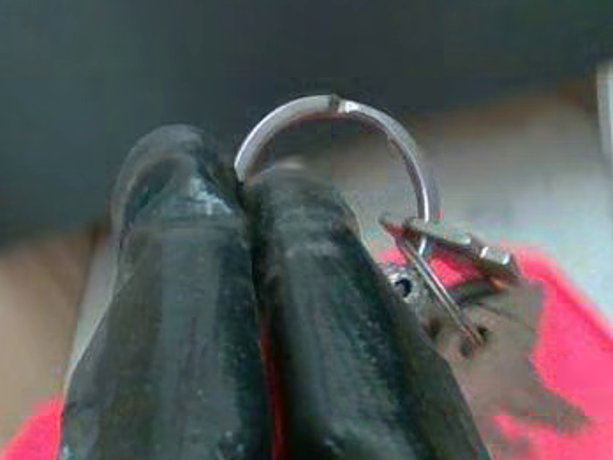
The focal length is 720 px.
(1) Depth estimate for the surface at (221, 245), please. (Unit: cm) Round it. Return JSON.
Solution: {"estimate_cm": 7}
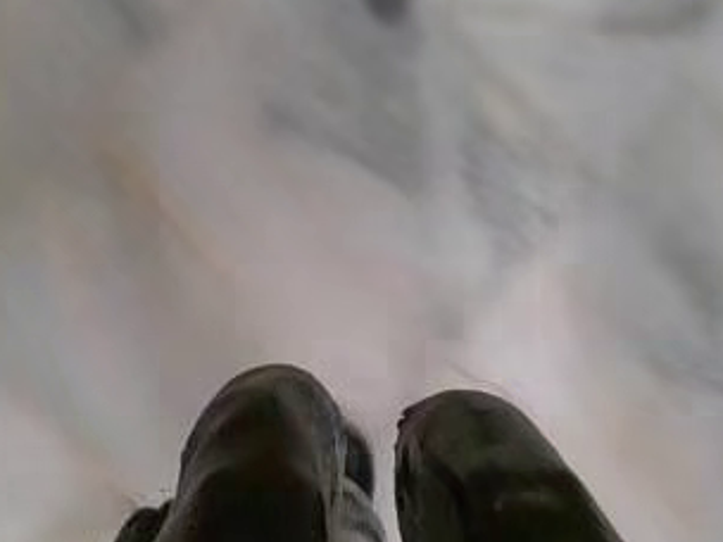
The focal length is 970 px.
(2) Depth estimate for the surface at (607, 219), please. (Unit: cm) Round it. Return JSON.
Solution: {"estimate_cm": 66}
